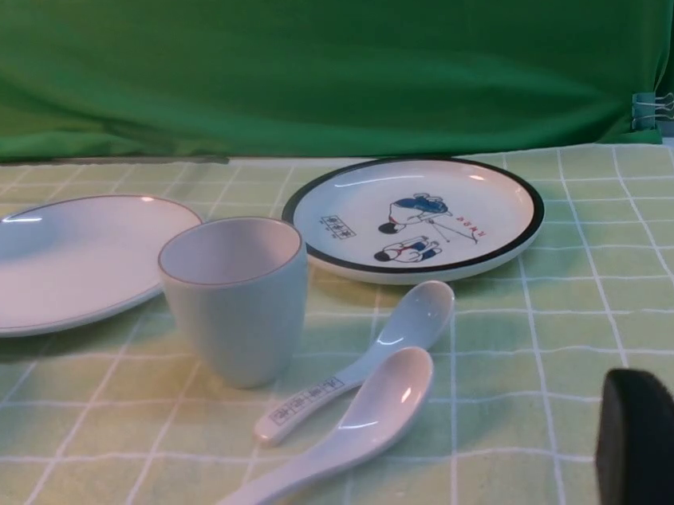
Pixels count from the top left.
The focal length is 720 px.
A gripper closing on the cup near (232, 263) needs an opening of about 7 centimeters.
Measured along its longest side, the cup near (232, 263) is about 9 centimeters.
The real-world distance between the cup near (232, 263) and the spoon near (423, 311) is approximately 11 centimeters.
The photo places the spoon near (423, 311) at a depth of 42 centimeters.
